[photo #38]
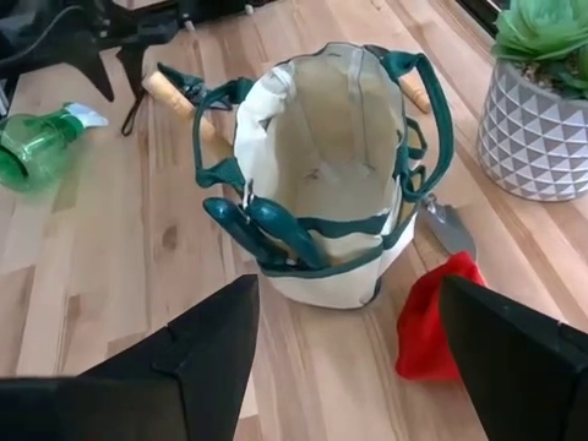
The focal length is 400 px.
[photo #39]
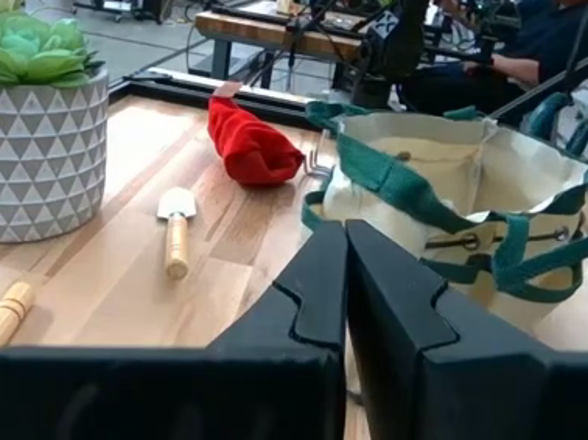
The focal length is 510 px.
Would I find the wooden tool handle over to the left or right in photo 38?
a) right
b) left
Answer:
b)
